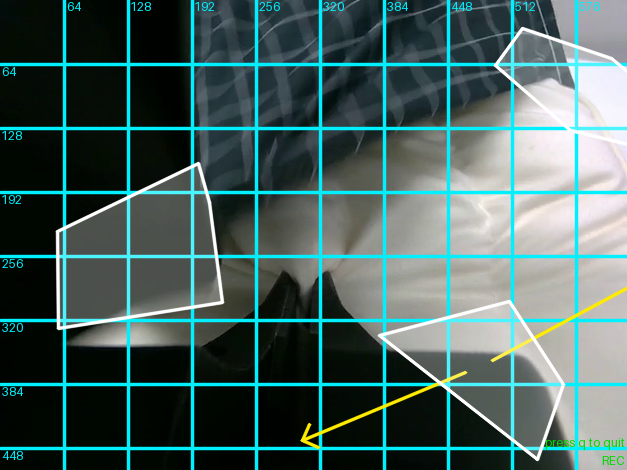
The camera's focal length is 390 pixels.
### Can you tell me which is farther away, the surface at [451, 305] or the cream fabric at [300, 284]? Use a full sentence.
Comparing the surface at [451, 305] with the cream fabric at [300, 284], the object at greater depth is the surface at [451, 305].

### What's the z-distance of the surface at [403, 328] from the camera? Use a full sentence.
The surface at [403, 328] has a depth from the camera of 166 millimeters.

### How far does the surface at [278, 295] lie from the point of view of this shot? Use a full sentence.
From the lens, the surface at [278, 295] is about 118 millimeters away.

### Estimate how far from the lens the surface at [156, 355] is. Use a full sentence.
In this image, the depth of the surface at [156, 355] is roughly 35 millimeters.

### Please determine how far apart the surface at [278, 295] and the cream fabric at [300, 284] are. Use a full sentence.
From the surface at [278, 295] to the cream fabric at [300, 284] it is 15 millimeters.

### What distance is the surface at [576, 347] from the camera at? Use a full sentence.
The distance from the camera to the surface at [576, 347] is 167 millimeters.

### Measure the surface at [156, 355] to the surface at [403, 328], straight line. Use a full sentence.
The distance separating the surface at [156, 355] and the surface at [403, 328] is roughly 144 millimeters.

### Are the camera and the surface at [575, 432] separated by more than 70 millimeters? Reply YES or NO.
YES.

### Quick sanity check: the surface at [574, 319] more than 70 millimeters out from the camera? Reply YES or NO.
YES.

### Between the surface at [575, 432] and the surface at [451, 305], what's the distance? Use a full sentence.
In the real scene, the surface at [575, 432] and the surface at [451, 305] are separated by 68 millimeters, point to point.

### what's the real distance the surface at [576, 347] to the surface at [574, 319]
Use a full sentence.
The direct distance between the surface at [576, 347] and the surface at [574, 319] works out to 12 millimeters.

